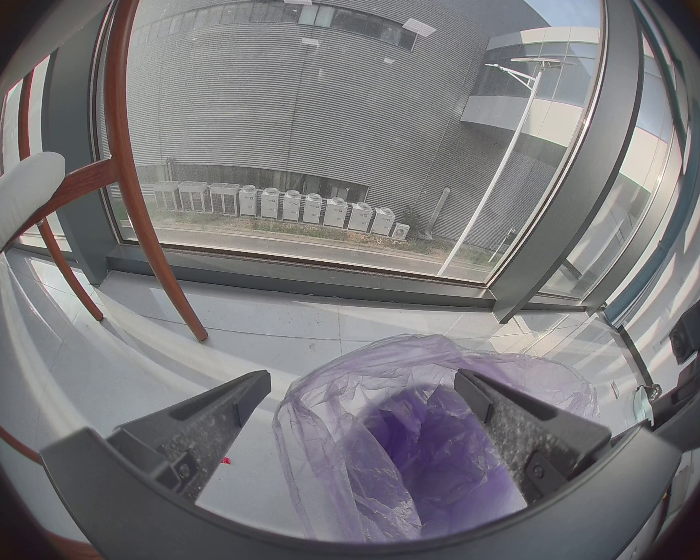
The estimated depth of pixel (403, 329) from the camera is 22 in.
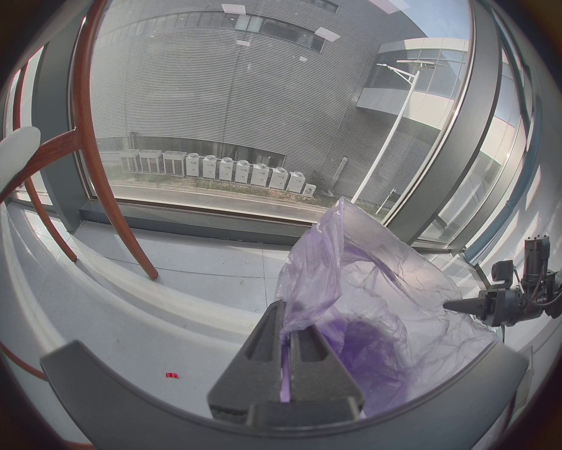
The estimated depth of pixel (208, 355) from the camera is 10 in.
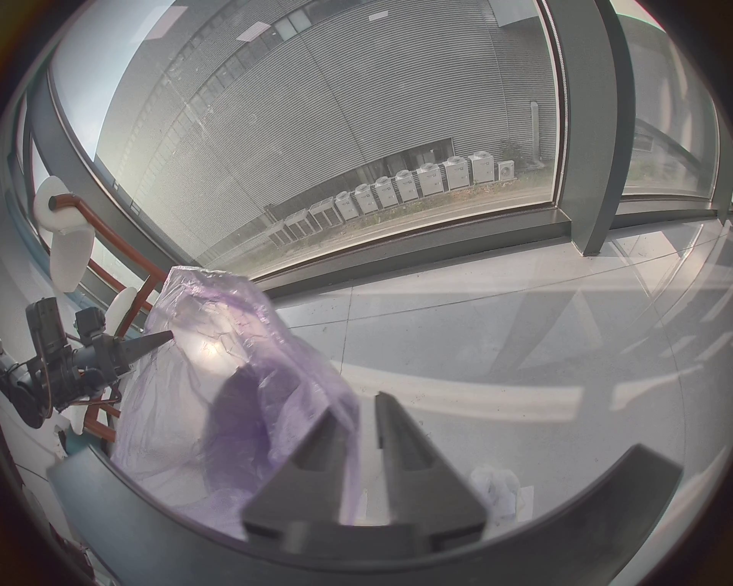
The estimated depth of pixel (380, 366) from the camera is 16 in.
